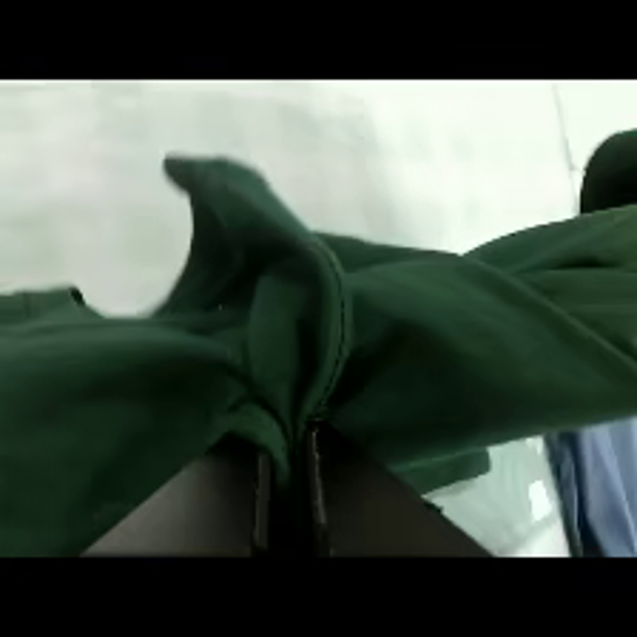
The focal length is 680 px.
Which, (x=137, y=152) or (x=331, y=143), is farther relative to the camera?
(x=331, y=143)

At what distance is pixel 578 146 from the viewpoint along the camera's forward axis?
864 millimetres

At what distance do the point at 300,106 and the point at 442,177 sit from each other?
18.3 cm

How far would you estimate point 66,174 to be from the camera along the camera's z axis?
39.9 centimetres

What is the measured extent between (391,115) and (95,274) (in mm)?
336

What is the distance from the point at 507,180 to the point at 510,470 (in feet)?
1.012

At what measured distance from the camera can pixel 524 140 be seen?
0.776 metres

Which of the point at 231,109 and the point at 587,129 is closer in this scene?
the point at 231,109

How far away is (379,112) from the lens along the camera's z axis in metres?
0.606

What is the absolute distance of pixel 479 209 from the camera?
69.2 centimetres

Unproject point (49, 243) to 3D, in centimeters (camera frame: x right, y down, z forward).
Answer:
(-14.0, -4.9, 38.6)

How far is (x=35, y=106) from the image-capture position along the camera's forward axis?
39.2 cm

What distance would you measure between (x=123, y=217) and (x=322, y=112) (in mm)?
216

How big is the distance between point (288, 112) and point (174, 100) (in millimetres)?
105

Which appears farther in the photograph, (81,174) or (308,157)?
(308,157)

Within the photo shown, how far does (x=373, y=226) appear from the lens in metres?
0.579

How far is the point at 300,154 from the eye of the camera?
53.2 centimetres

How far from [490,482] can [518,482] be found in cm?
5.0

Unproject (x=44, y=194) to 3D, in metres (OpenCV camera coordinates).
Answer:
(-0.144, -0.077, 0.388)

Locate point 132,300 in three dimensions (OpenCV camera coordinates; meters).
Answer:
(-0.100, -0.018, 0.415)

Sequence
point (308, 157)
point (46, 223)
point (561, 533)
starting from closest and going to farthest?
1. point (46, 223)
2. point (308, 157)
3. point (561, 533)

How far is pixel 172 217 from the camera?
17.47 inches

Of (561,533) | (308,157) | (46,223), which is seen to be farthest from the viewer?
(561,533)
